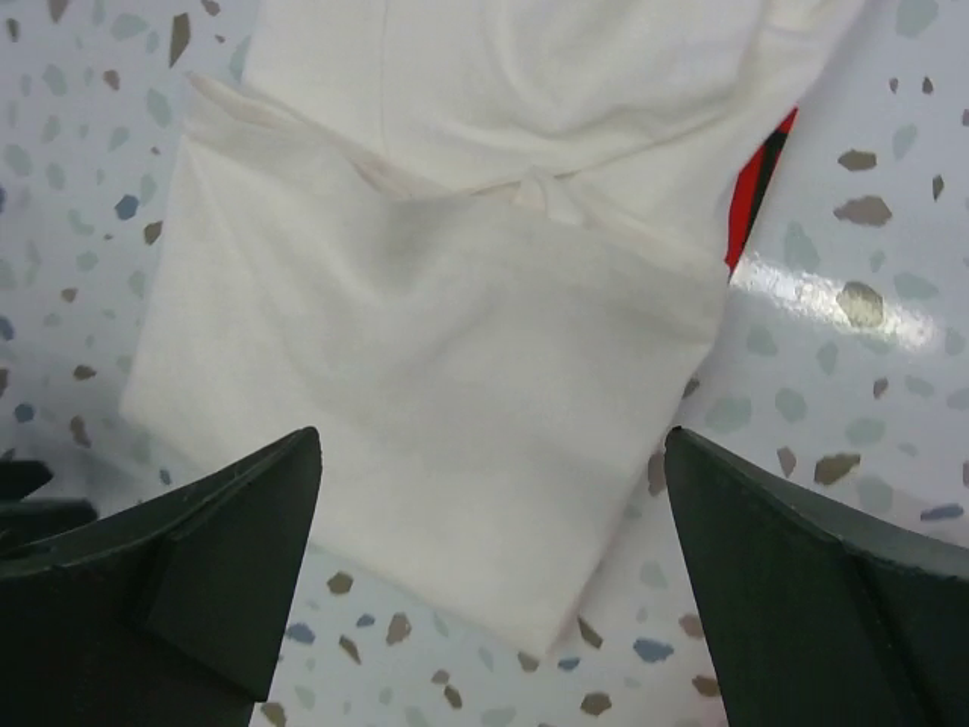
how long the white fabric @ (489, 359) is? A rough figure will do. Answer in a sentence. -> That's around 25 centimetres.
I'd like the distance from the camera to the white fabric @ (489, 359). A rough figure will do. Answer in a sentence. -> The depth is 28 centimetres.
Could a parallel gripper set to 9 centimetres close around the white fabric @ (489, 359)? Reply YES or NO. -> NO
